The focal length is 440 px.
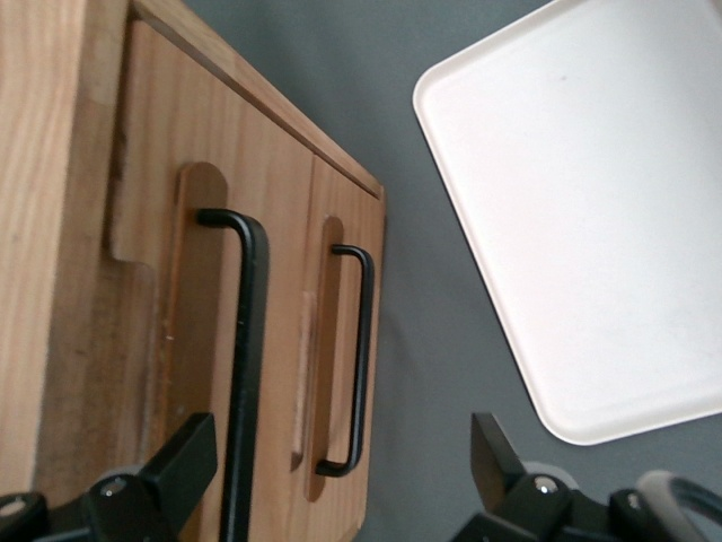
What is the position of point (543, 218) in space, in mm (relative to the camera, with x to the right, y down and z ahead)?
(163, -49, 400)

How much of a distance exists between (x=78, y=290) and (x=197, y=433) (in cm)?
6.0

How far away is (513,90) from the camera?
41.9cm

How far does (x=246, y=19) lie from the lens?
0.534 metres

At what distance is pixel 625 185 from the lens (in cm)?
38.0

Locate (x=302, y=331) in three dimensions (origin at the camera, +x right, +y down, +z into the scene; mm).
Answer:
(-40, 38, 275)

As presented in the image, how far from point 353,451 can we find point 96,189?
24.2 centimetres

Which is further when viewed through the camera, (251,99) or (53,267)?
(251,99)

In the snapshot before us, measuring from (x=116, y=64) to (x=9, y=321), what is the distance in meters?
0.090

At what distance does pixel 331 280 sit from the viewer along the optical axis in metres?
0.310

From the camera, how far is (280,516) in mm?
257

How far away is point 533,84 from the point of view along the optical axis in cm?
41.4

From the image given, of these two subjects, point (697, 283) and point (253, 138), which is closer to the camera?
point (253, 138)

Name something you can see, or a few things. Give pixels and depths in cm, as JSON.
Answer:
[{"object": "like handle", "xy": [361, 361], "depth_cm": 32.8}, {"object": "cream tray", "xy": [587, 203], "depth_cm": 38.9}]

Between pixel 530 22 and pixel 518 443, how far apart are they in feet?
1.307

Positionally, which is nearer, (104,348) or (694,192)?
(104,348)

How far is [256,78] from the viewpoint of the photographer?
22.4 cm

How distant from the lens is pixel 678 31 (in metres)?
0.377
